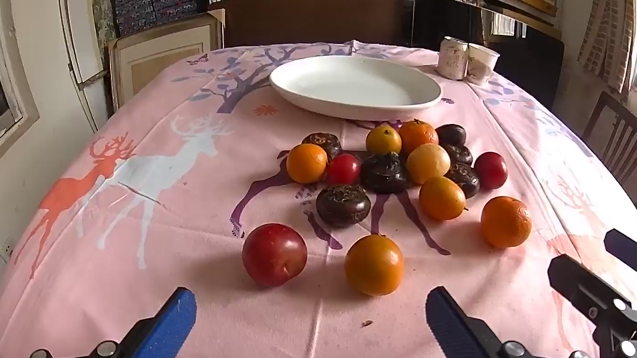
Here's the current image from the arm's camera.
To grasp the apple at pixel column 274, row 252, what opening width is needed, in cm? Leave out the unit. 4
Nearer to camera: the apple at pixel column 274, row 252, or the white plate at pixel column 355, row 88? apple
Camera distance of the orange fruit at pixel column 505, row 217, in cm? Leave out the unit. 18
